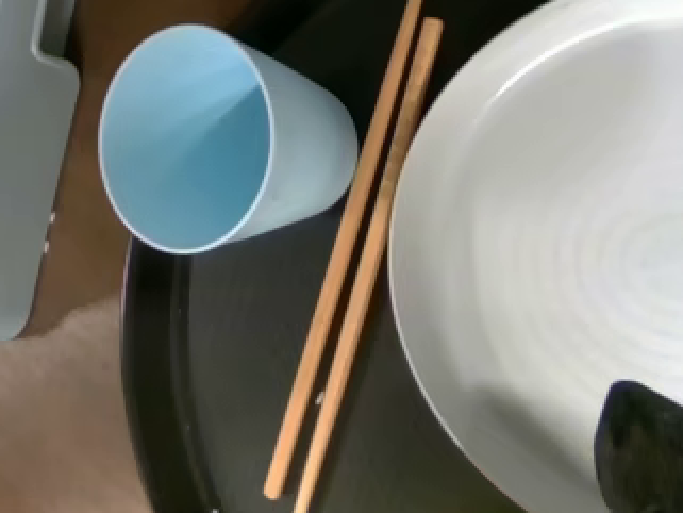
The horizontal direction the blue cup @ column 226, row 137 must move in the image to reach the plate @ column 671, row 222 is right.
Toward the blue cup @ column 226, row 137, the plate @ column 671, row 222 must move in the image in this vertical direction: up.
